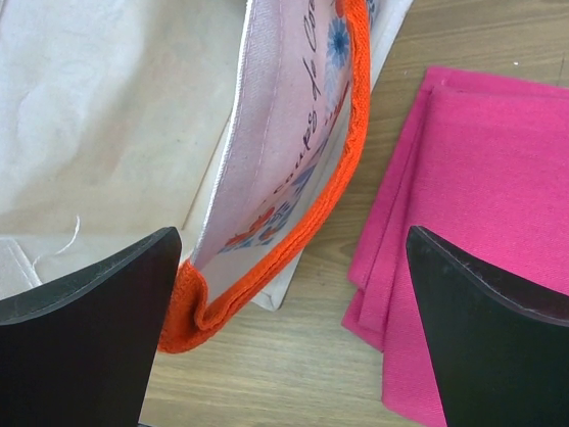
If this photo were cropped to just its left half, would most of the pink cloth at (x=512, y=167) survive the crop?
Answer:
no
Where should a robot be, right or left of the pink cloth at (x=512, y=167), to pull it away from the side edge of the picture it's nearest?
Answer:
left
